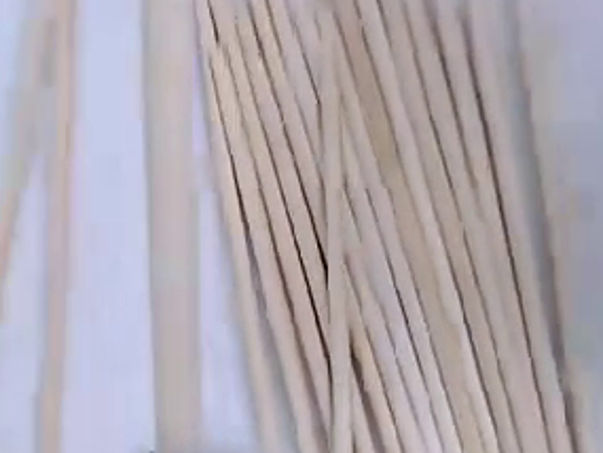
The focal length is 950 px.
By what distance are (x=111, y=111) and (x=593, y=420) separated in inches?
6.32

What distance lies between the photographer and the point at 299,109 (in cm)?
26.8

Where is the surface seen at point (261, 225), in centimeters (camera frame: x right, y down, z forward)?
(-1.1, 0.0, 26.9)

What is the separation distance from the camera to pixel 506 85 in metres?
0.266

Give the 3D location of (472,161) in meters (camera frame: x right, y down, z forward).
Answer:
(0.046, -0.017, 0.264)

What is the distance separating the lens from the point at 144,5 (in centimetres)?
27.1

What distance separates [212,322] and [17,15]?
0.344 ft

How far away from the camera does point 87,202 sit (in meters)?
0.279

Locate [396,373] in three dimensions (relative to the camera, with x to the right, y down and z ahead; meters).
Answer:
(0.026, 0.040, 0.260)

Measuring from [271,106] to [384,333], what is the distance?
0.069 m

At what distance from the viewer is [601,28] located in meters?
0.263

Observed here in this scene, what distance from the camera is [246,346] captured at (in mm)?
270

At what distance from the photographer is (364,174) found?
264 millimetres

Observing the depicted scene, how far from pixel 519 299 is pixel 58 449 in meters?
0.143

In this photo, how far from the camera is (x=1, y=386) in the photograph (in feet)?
0.932

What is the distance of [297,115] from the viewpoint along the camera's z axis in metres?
0.267

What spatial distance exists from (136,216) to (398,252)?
7.7 centimetres

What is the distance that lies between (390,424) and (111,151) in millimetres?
112
